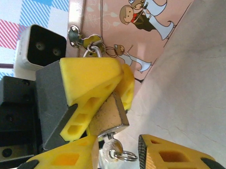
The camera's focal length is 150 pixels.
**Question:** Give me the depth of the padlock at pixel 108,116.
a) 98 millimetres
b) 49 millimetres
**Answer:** a)

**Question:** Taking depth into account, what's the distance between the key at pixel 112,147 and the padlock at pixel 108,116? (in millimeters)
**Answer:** 19 millimetres

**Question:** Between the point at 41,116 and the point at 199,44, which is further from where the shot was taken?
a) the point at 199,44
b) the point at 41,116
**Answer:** a)

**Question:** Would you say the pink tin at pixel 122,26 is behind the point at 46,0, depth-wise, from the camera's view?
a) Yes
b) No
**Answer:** b)

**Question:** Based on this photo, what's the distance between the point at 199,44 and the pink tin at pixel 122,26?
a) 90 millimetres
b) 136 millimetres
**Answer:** b)

